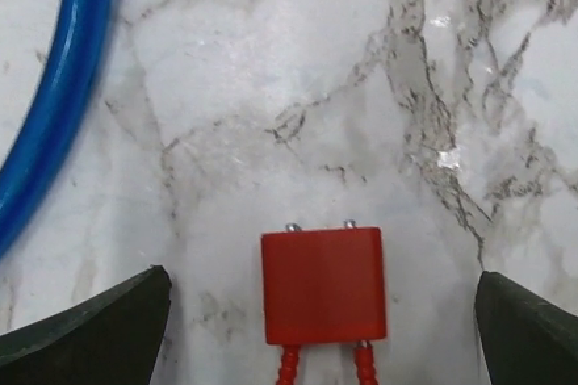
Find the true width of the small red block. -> Approx. 3.2 centimetres.
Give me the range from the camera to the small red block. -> Approx. 13.9 centimetres.
